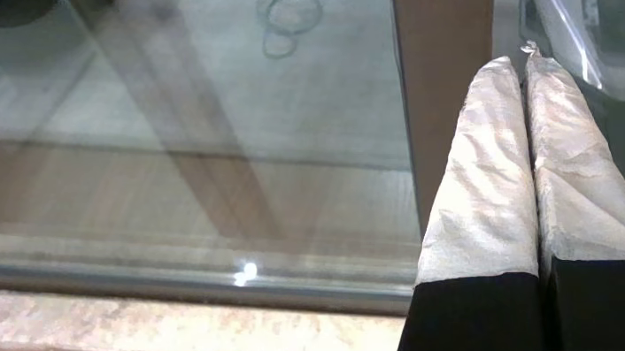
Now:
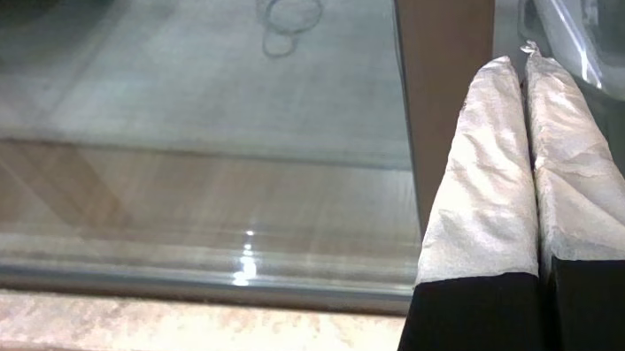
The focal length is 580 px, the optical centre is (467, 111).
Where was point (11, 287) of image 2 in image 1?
[12, 288]
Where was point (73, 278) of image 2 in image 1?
[73, 278]
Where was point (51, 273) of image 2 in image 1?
[51, 274]
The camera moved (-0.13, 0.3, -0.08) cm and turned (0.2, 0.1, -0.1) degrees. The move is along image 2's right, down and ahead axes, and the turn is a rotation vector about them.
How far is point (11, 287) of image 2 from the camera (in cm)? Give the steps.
Same point in image 1: (12, 288)
Lens distortion: small
Corrected for the turn = (12, 288) rotated by (-0.2, -0.1, 0.1) degrees = (10, 290)
Parallax in y = 290 − 287 = 3 px, too small to triangulate
Depth by eye ≈ 76.2 cm
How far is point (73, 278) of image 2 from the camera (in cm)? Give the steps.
Same point in image 1: (73, 278)
Lens distortion: small
Corrected for the turn = (73, 278) rotated by (-0.2, -0.1, 0.1) degrees = (71, 280)
Parallax in x = 71 − 73 = -2 px, too small to triangulate
Depth by eye ≈ 75.0 cm
